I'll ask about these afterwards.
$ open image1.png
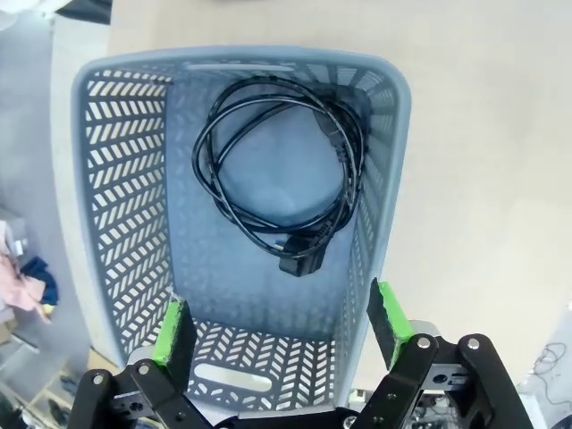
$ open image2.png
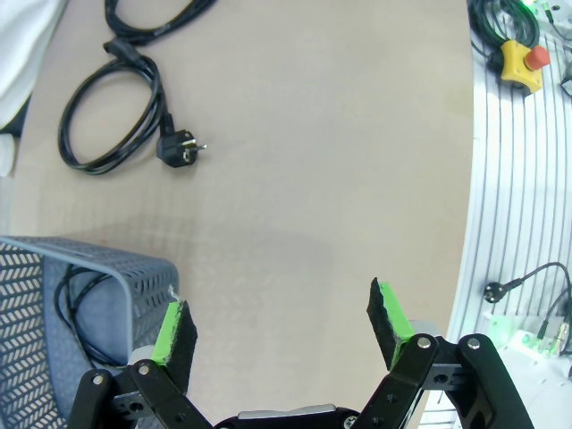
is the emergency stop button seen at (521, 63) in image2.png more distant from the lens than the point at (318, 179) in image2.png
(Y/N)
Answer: Y
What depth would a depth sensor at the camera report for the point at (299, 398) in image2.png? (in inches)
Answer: Somewhere near 13.1 in.
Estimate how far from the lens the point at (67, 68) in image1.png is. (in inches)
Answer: It's about 47.9 in away.
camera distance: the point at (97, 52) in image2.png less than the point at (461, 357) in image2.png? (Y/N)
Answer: N
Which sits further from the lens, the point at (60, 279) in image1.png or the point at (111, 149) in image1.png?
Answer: The farther one is the point at (60, 279) in image1.png.
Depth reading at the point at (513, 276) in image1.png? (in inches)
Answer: Its depth is about 11.7 in.
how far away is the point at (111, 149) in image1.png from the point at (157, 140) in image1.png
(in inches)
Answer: I'd say 2.7 in.
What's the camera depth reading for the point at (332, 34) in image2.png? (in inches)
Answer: About 13.0 in from the camera.
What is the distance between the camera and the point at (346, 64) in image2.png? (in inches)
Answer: Approximately 13.0 in.
